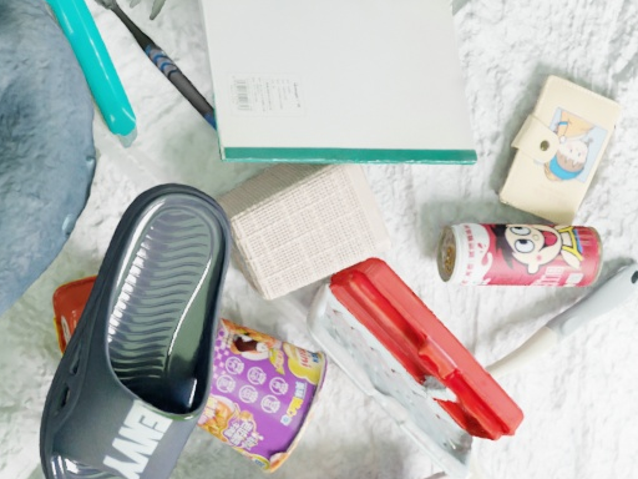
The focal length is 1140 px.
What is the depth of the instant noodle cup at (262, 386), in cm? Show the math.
Opposite edges: (282, 340), (241, 455)
Real span ≈ 10.0 cm
Span in the image = sqrt((282 - 241)^2 + (455 - 340)^2) = 122 px
Depth = focal length * real span / span in the image = 1140 * 10.0 / 122 = 93.4 cm
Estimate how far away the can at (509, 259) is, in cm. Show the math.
Opposite edges: (437, 255), (601, 257)
Real span ≈ 14.2 cm
Span in the image = sqrt((601 - 437)^2 + (257 - 255)^2) = 164 px
Depth = focal length * real span / span in the image = 1140 * 14.2 / 164 = 98.7 cm
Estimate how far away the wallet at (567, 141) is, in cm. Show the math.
Opposite edges: (585, 87), (528, 213)
Real span ≈ 11.9 cm
Span in the image = sqrt((585 - 528)^2 + (213 - 87)^2) = 138 px
Depth = focal length * real span / span in the image = 1140 * 11.9 / 138 = 98.3 cm
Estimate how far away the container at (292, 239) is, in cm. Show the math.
Opposite edges: (232, 251), (373, 192)
Real span ≈ 12.2 cm
Span in the image = sqrt((373 - 232)^2 + (251 - 192)^2) = 153 px
Depth = focal length * real span / span in the image = 1140 * 12.2 / 153 = 90.9 cm
